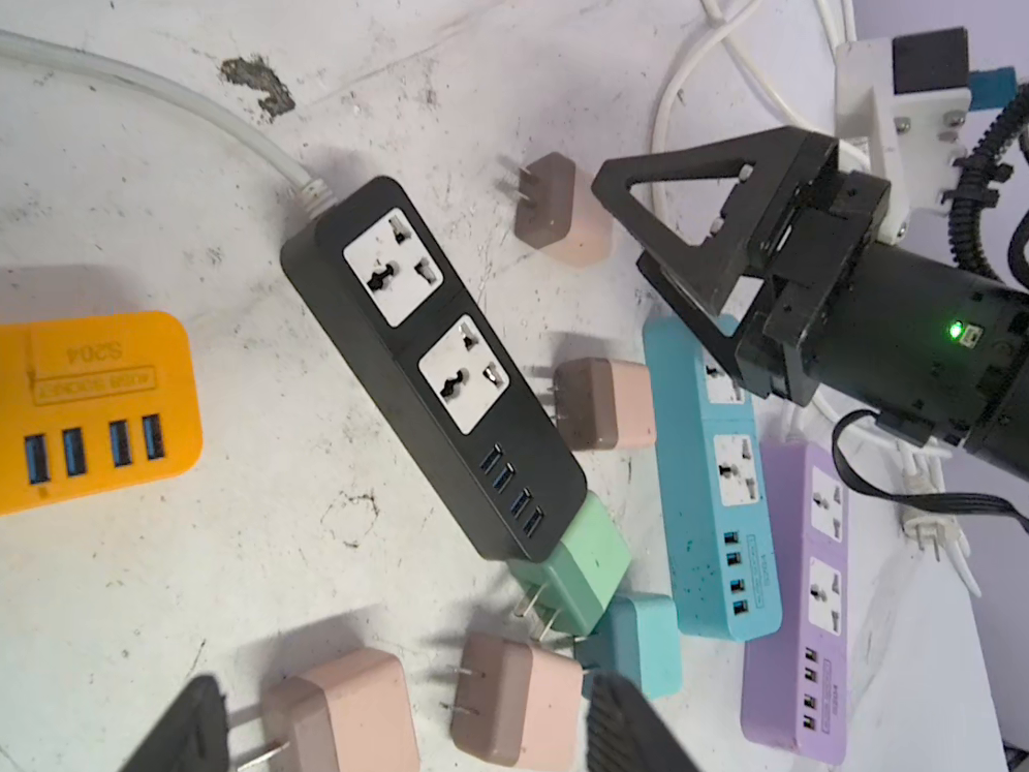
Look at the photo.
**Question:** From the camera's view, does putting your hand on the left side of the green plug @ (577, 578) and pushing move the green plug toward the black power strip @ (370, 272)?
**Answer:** no

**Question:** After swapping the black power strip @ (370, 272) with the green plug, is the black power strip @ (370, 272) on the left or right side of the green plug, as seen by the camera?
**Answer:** right

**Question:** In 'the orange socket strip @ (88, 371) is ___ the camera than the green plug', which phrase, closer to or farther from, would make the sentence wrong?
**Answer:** farther from

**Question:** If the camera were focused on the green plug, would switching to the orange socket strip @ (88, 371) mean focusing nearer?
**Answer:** yes

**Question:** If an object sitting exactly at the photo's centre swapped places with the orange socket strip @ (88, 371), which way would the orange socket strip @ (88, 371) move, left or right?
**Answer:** right

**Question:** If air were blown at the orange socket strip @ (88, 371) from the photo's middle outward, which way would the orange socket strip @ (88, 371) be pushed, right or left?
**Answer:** left

